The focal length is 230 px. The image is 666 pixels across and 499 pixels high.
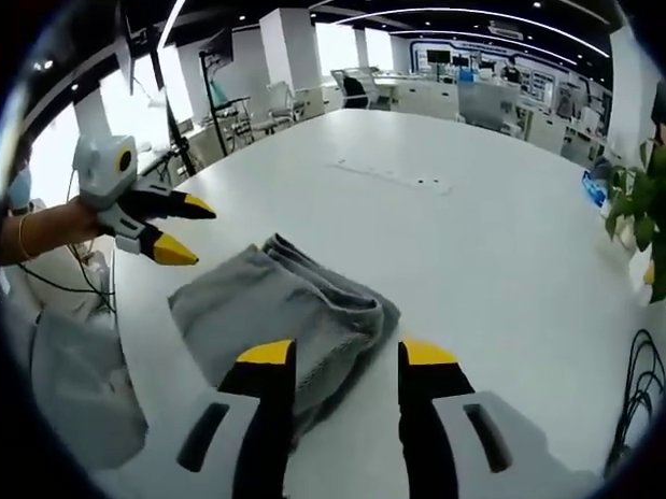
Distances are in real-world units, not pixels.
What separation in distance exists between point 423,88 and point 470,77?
3.096ft

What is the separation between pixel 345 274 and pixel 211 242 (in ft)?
0.825

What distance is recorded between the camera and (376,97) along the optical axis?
87.61 inches

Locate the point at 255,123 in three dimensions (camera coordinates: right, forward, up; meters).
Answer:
(-1.197, 2.948, 1.913)

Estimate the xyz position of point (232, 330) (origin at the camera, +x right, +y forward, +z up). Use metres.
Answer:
(-0.095, 0.191, -0.077)

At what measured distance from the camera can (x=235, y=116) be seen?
1.894 m

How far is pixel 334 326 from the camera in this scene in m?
0.168

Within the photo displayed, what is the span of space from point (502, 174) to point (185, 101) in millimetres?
5158

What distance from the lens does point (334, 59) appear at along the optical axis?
13.087 feet

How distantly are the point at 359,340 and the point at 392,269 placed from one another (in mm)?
134

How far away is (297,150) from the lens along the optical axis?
623 mm

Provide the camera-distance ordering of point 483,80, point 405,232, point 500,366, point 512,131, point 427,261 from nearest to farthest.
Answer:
point 500,366 → point 427,261 → point 405,232 → point 512,131 → point 483,80

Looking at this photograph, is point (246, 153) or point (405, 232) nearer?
point (405, 232)

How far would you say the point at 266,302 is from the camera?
0.213 metres

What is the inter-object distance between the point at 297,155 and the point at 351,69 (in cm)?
244.2

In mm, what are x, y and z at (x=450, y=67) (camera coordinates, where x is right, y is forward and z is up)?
(2802, 3621, 4408)

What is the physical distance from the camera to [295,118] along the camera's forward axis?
309.9cm

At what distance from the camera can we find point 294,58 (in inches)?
123.08

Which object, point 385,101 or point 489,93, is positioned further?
point 385,101

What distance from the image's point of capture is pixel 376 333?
0.155 m

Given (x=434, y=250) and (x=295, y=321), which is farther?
(x=434, y=250)

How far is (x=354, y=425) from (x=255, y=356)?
5.17 inches

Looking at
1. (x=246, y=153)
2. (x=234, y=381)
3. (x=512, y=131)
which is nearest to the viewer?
(x=234, y=381)
